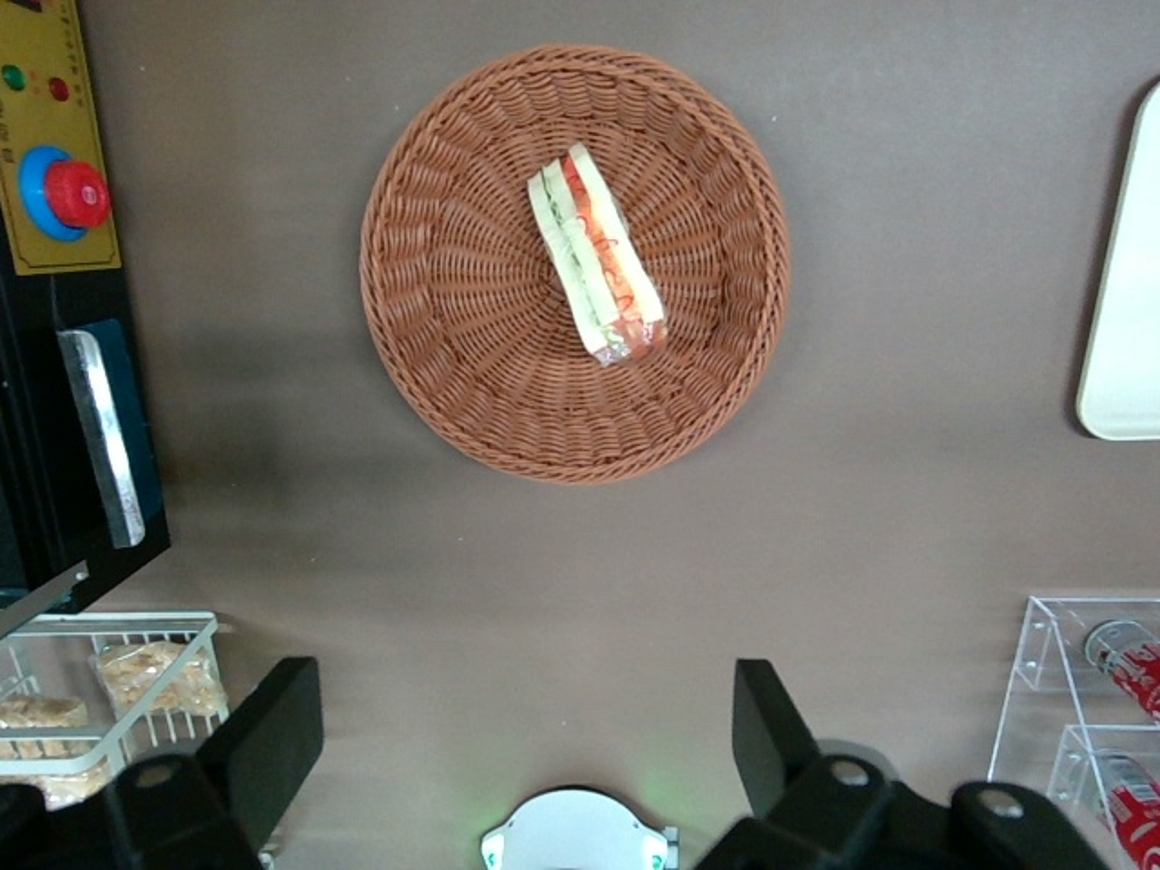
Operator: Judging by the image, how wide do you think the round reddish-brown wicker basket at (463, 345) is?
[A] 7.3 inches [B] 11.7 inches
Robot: B
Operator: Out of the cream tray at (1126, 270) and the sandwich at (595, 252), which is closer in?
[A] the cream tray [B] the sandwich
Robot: B
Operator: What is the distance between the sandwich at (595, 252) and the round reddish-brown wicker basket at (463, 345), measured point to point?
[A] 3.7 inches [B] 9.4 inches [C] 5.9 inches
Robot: C
